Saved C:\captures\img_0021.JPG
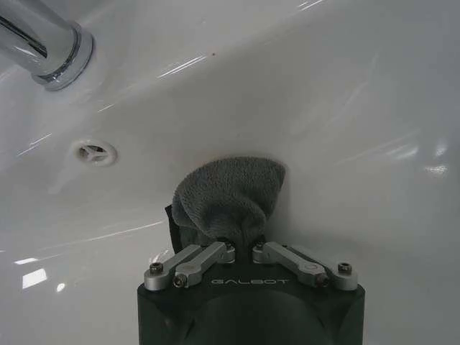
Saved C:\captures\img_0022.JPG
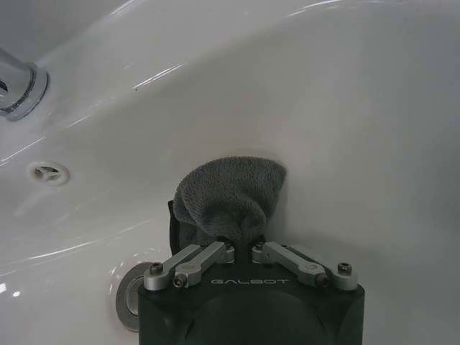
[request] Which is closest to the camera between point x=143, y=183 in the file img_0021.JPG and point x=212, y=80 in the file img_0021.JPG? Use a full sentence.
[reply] Comparing point x=143, y=183 in the file img_0021.JPG and point x=212, y=80 in the file img_0021.JPG, the smaller distance from the camera belongs to point x=212, y=80 in the file img_0021.JPG.
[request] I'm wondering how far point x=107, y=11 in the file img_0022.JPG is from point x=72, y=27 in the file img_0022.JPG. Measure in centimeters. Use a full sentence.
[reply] The 3D distance between point x=72, y=27 in the file img_0022.JPG and point x=107, y=11 in the file img_0022.JPG comes to 3.3 cm.
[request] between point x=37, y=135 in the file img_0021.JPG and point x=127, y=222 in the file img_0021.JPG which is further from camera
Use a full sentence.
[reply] Between point x=127, y=222 in the file img_0021.JPG and point x=37, y=135 in the file img_0021.JPG, the one that lies farther from the camera is point x=127, y=222 in the file img_0021.JPG.
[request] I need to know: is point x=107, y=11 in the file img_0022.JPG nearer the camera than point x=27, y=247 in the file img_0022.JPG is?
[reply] Yes.
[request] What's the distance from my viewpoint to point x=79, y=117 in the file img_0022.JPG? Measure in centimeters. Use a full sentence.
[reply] From where the picture was taken, point x=79, y=117 in the file img_0022.JPG is about 18.5 cm away.
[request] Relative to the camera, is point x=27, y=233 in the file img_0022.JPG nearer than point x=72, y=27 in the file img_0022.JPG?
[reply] No.
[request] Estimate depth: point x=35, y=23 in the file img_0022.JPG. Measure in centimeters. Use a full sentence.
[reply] The camera sees point x=35, y=23 in the file img_0022.JPG at a depth of 21.1 cm.
